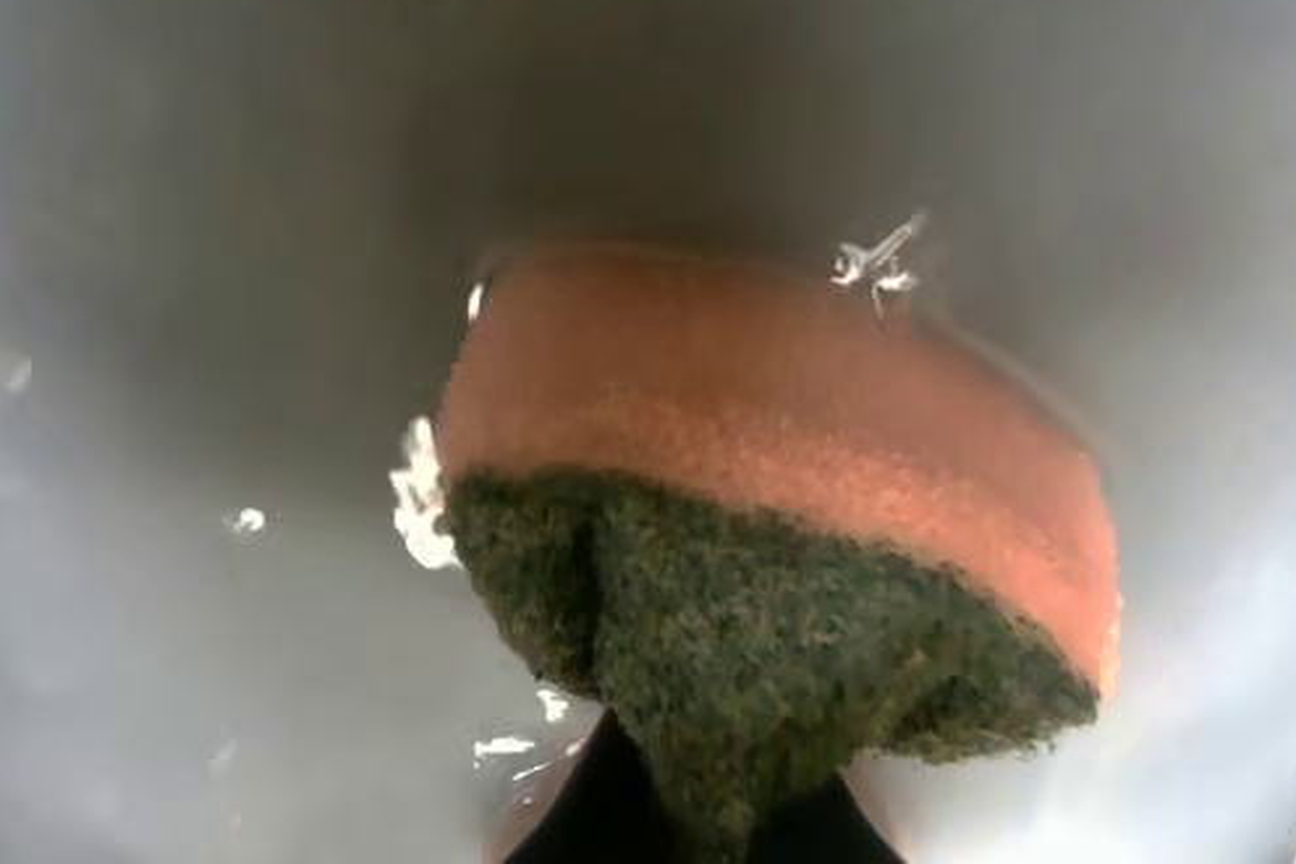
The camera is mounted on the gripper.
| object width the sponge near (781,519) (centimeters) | 4.9 |
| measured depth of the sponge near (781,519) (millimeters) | 63 |
